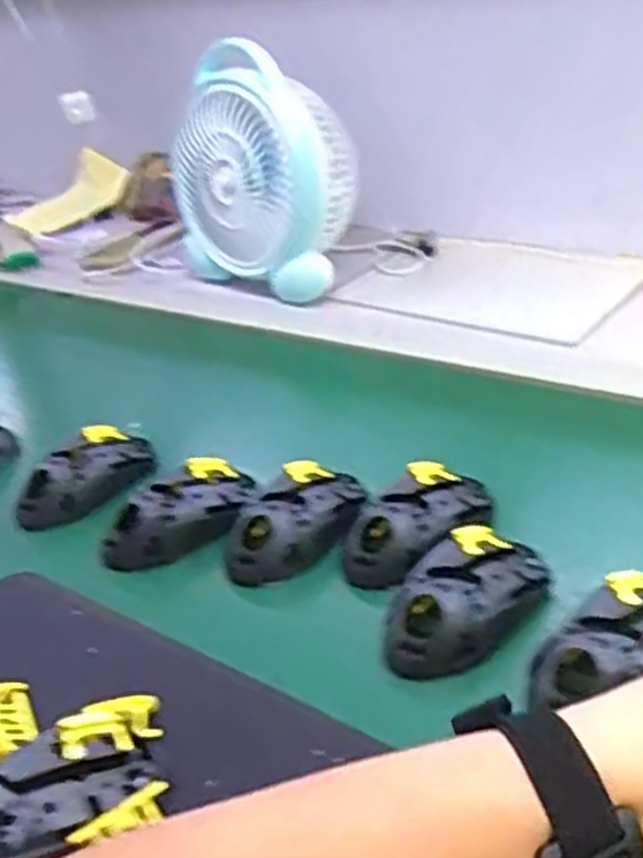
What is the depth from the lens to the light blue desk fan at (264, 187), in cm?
99.5
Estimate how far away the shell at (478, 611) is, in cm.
53.5
